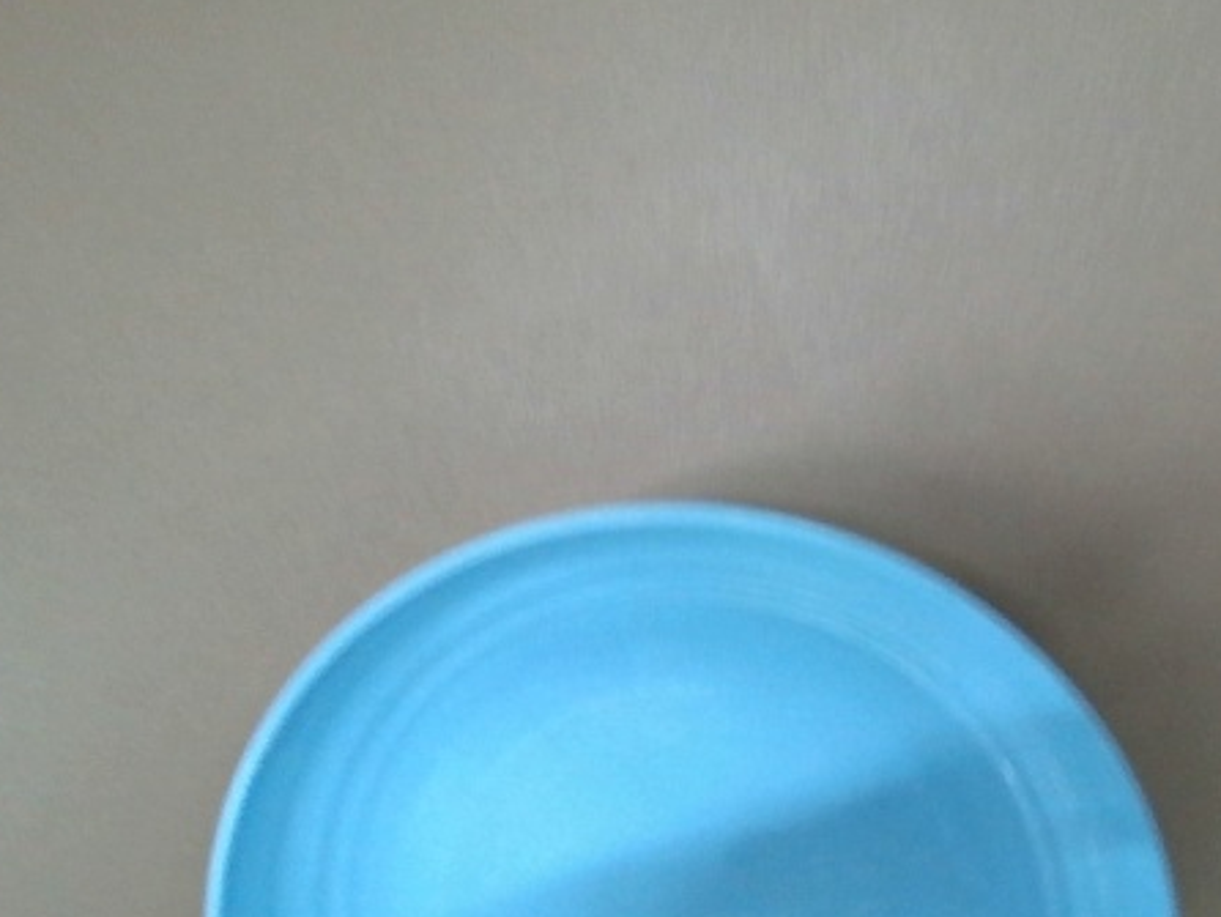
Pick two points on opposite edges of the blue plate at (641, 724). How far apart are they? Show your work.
Actual span ≈ 18.3 cm
Opposite edges: (228, 804), (1161, 849)
Apparent span = √((1161 - 228)² + (849 - 804)²) = 934 px
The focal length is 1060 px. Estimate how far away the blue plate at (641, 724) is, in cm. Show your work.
Distance = focal length · actual span / apparent span = 1060 · 18.3 / 934 = 20.8 cm
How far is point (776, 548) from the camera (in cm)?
20.2
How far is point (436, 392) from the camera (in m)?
0.220
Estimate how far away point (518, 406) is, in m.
0.220
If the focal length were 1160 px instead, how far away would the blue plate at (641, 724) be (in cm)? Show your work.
Distance = focal length · actual span / apparent span = 1160 · 18.3 / 934 = 22.7 cm
